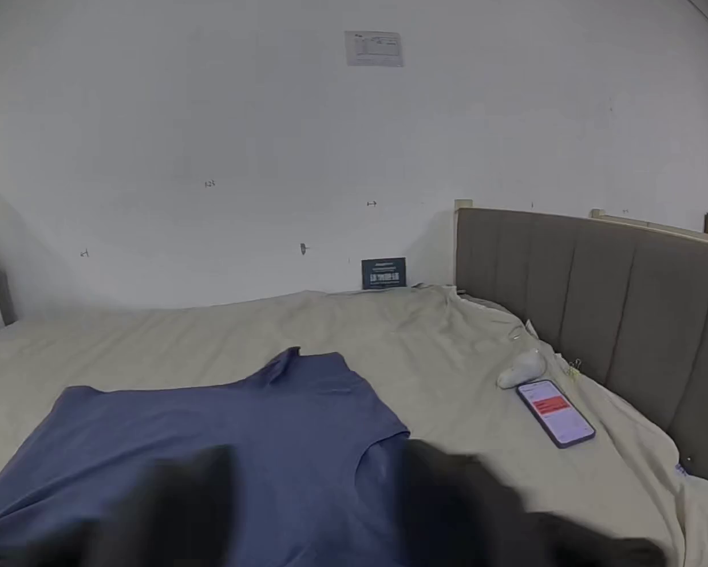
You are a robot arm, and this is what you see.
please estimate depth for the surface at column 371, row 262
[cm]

126.6 centimetres.

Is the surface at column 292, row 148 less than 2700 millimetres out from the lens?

Yes.

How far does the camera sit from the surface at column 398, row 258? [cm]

127.7 centimetres.

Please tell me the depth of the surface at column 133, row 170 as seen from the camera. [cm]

105.5 centimetres.

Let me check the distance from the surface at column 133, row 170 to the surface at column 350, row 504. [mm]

1347 millimetres.

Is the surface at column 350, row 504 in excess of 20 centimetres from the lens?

Yes.

